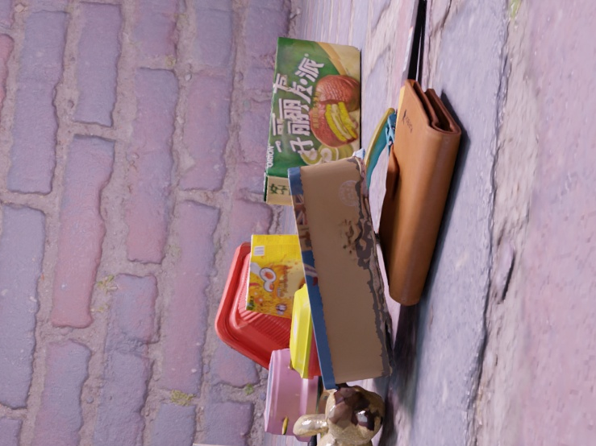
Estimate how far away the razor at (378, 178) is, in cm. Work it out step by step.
Edges: (393, 107), (374, 230)
Physical span across the line of sight ≈ 12.0 cm
Span in pixels = √((393 - 374)² + (230 - 107)²) = 124 px
Focal length ≈ 740 px
Distance = focal length · physical span / span in pixels = 740 · 12.0 / 124 = 71.6 cm
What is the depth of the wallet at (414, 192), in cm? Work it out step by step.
Edges: (433, 89), (396, 301)
Physical span across the line of sight ≈ 15.5 cm
Span in pixels = √((433 - 396)² + (301 - 89)²) = 215 px
Distance = focal length · physical span / span in pixels = 740 · 15.5 / 215 = 53.3 cm
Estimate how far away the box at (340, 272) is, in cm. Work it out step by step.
Edges: (325, 162), (362, 380)
Physical span across the line of sight ≈ 17.1 cm
Span in pixels = √((362 - 325)² + (380 - 162)²) = 221 px
Distance = focal length · physical span / span in pixels = 740 · 17.1 / 221 = 57.3 cm
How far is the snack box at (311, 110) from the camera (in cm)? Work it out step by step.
Edges: (304, 40), (290, 205)
Physical span across the line of sight ≈ 21.4 cm
Span in pixels = √((304 - 290)² + (205 - 40)²) = 166 px
Distance = focal length · physical span / span in pixels = 740 · 21.4 / 166 = 95.4 cm
